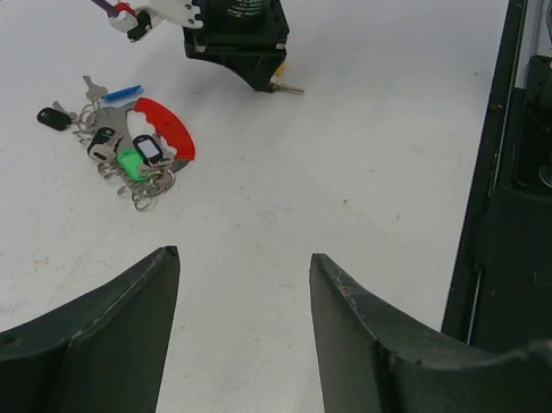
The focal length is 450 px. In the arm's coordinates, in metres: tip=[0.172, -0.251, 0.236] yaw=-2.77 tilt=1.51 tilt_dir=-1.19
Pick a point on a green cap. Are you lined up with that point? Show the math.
Green cap: at (131, 165)
Where the gripper would land if it went straight down: (271, 407)
Error right in the picture ≈ -0.144 m
Error up in the picture ≈ 0.230 m
Picture right, in the arm's axes = (cos(yaw), sin(yaw)) = (cos(-2.77), sin(-2.77)) = (-0.932, -0.363)
Picture up, in the arm's axes = (-sin(yaw), cos(yaw)) = (0.363, -0.932)
Move = error right × picture right + error up × picture up = -0.144 × (-0.932, -0.363) + 0.230 × (0.363, -0.932) = (0.218, -0.162) m
Target = tip + move = (0.172, -0.251) + (0.218, -0.162) = (0.390, -0.413) m
Length of the move = √(0.218² + (-0.162)²) = 0.272 m
Lined up (within 0.02 m)? 0.272 ≥ 0.02, so no
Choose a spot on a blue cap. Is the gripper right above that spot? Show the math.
Blue cap: at (126, 92)
Where the gripper would land if it went straight down: (271, 407)
Error right in the picture ≈ -0.171 m
Error up in the picture ≈ 0.344 m
Picture right, in the arm's axes = (cos(yaw), sin(yaw)) = (cos(-2.77), sin(-2.77)) = (-0.932, -0.363)
Picture up, in the arm's axes = (-sin(yaw), cos(yaw)) = (0.363, -0.932)
Move = error right × picture right + error up × picture up = -0.171 × (-0.932, -0.363) + 0.344 × (0.363, -0.932) = (0.284, -0.259) m
Target = tip + move = (0.172, -0.251) + (0.284, -0.259) = (0.456, -0.510) m
Length of the move = √(0.284² + (-0.259)²) = 0.384 m
Lined up (within 0.02 m)? 0.384 ≥ 0.02, so no
